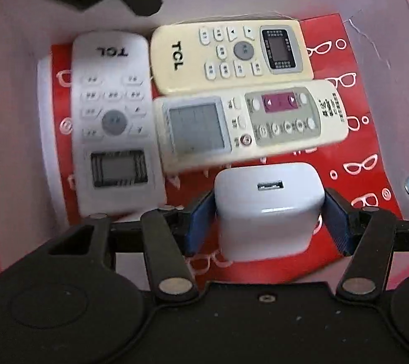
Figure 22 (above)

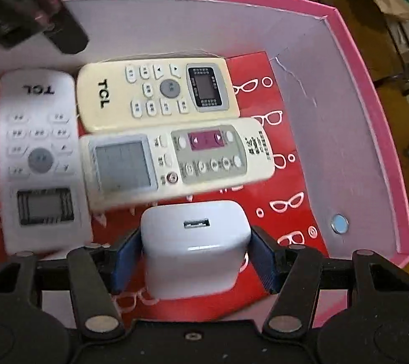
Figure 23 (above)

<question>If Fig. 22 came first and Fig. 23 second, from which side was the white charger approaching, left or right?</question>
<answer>Right</answer>
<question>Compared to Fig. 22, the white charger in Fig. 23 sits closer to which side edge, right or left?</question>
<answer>Left</answer>
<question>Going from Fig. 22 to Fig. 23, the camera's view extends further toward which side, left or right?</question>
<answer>Right</answer>
